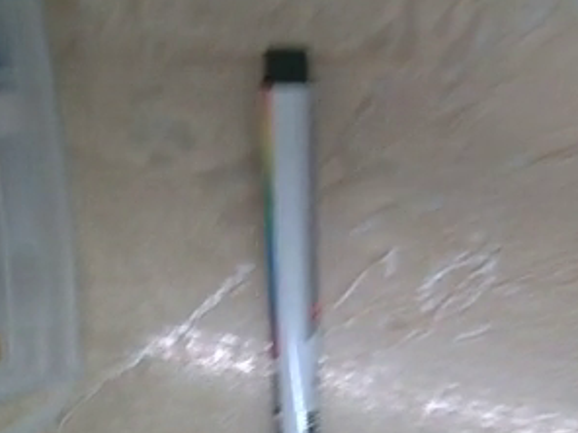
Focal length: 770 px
depth of the point at column 252, row 424 = 170 mm
camera depth of the point at column 53, row 137 = 158 mm
depth of the point at column 385, row 262 = 163 mm
